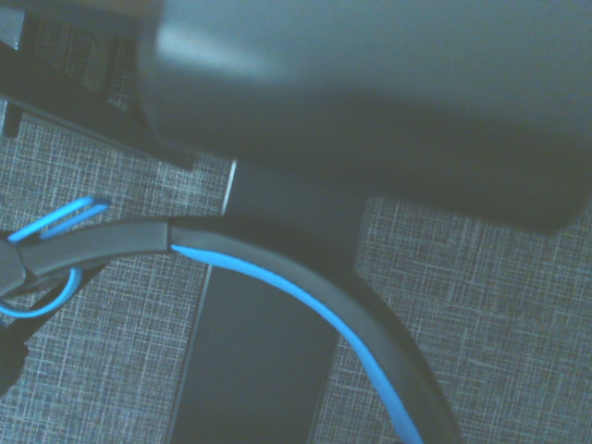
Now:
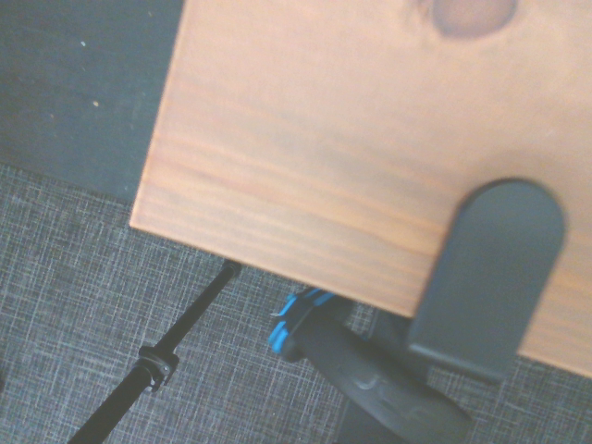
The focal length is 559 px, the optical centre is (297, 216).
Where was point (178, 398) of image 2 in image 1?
[79, 399]
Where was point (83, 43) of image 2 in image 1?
out of view
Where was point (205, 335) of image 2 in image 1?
[105, 320]
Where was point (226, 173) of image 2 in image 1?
out of view
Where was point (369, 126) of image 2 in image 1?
out of view
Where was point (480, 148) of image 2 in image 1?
out of view
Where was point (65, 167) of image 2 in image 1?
out of view
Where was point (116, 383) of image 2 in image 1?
out of view
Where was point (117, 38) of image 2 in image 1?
out of view
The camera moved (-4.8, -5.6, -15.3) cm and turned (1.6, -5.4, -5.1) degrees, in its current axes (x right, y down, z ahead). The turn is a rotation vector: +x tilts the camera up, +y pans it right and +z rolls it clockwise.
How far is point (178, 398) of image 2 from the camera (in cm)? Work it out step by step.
Same point in image 1: (79, 399)
Lens distortion: small
Without the rotation = (79, 399) rotated by (-1.6, 5.4, 5.1) degrees = (121, 393)
Parallax in x = 121 − 178 = -57 px
Pixels from centre = 121 − 297 = -176 px
Depth = (focal length × move right − pixels from centre × move ahead) / parallax = (559 × (-4.8) − (-176) × (-15.3)) / (-57) = (-2683.2 − 2692.8) / (-57) = -5376 / (-57) = 94.3 cm
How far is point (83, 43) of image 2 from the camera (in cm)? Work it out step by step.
Same point in image 1: out of view, so can't triangulate
Depth ≈ 49.2 cm
